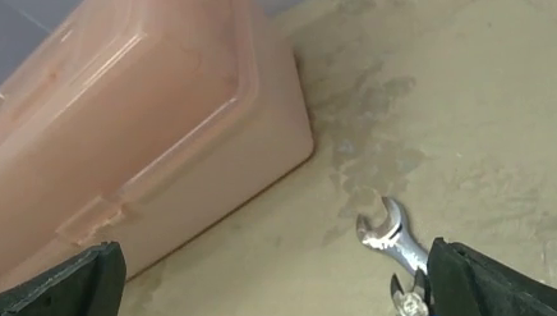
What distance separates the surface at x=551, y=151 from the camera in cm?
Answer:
38.4 centimetres, roughly.
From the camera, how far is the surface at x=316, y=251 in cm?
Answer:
That's 48.7 centimetres.
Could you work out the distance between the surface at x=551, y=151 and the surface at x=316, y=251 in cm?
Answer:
About 20.7 centimetres apart.
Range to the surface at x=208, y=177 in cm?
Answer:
Approximately 52.9 centimetres.
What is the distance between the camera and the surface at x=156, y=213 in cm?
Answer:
Estimated at 55.4 centimetres.
